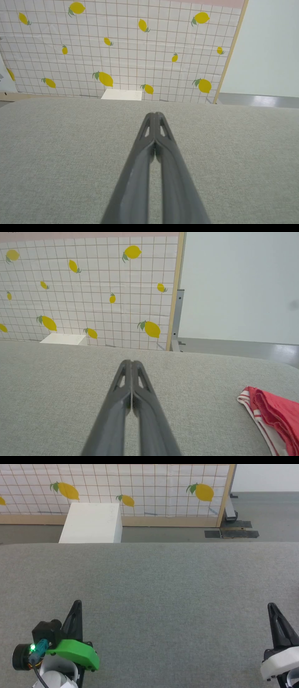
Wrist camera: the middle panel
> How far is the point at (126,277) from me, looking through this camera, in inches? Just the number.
31.8
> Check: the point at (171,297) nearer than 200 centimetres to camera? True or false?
True.
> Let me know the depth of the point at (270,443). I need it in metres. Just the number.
0.235
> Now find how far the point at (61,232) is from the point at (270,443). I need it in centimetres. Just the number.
96.2
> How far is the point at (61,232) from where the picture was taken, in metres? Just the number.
0.730
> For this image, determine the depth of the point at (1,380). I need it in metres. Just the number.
0.291
